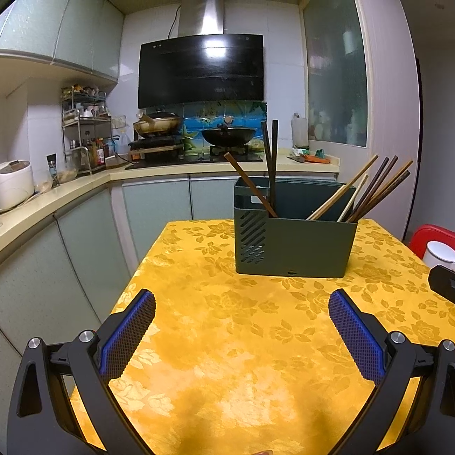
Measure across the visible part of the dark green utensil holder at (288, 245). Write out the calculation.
Actual span ≈ 17.4 cm
Edges: (294, 276), (295, 179)
Apparent span = sqrt((295 - 294)^2 + (276 - 179)^2) = 97 px
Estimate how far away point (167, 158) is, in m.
1.114
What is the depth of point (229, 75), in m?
1.127
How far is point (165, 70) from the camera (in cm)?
106.3
